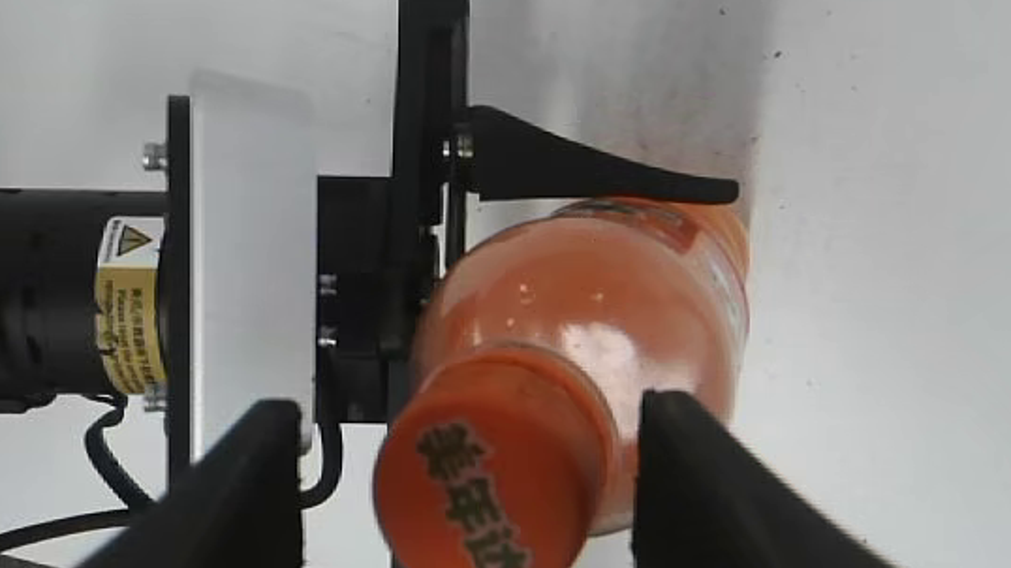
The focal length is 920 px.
**Question:** Write the position of the label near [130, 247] relative to the camera as x, y, z, in centimetres, using the axes x forward, y left, z up.
**Answer:** (22.6, 8.5, 0.5)

**Question:** xyz of the bottle relative to the camera, in centimetres, axes x forward, y left, z up.
**Answer:** (14.9, -2.1, -0.5)

